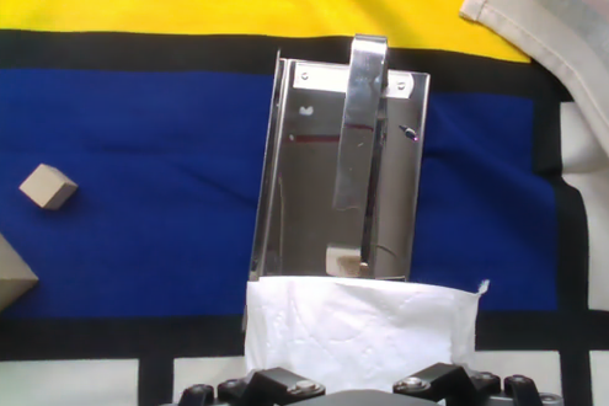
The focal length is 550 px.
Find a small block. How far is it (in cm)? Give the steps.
Pixel: (49, 188)
Endpoints: (34, 202), (61, 173)
Size in pixels = sqrt((61 - 34)^2 + (202 - 173)^2) = 40 px
Actual size ≈ 2.3 cm
Depth = focal length * actual size / size in pixels = 550 * 2.3 / 40 = 31.6 cm
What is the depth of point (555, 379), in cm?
36.2
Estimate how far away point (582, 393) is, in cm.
36.2
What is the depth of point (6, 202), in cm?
34.9
